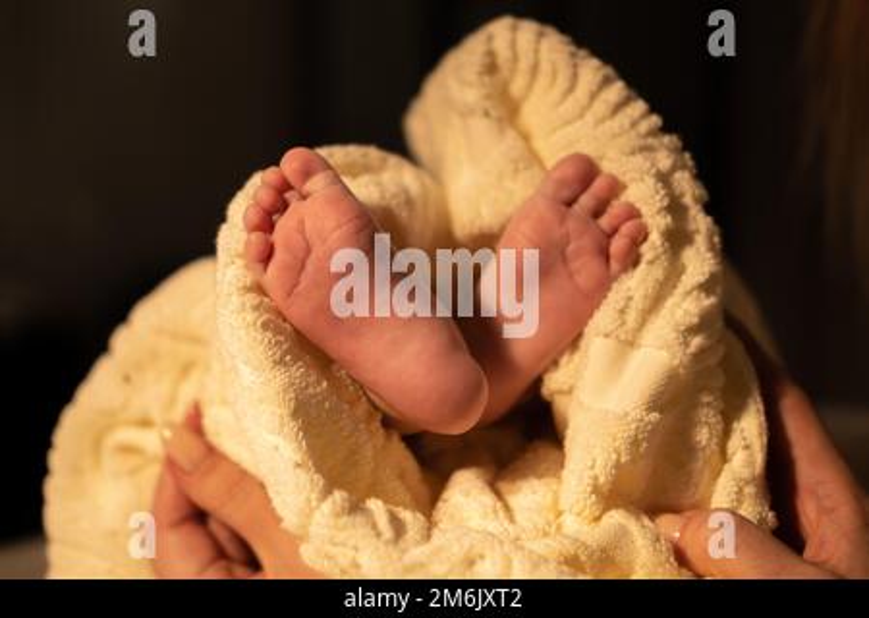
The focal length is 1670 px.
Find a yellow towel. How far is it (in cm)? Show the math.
Location: (479, 481)
Edge pixels: (51, 487), (723, 279)
Apparent size = √((723 - 51)² + (487 - 279)²) = 703 px
Physical size ≈ 18.0 cm
Distance = focal length × physical size / apparent size = 1670 × 18.0 / 703 = 42.8 cm
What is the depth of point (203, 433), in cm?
48.5
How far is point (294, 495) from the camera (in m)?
0.41
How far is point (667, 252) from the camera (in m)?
0.43
